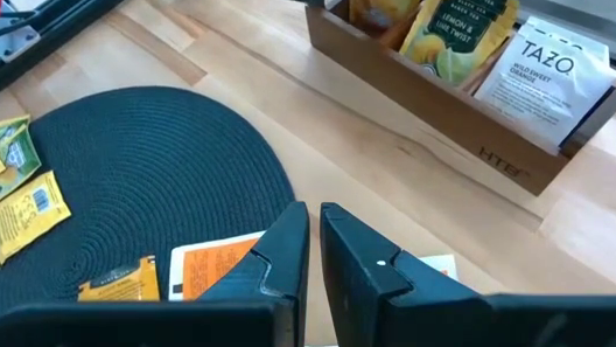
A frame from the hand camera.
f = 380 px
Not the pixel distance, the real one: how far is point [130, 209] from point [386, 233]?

21.5 cm

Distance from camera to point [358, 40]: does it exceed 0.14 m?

yep

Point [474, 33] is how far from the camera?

28.6 cm

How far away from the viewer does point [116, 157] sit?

34.9 cm

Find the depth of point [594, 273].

25.4 cm

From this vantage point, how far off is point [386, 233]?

28.4 cm

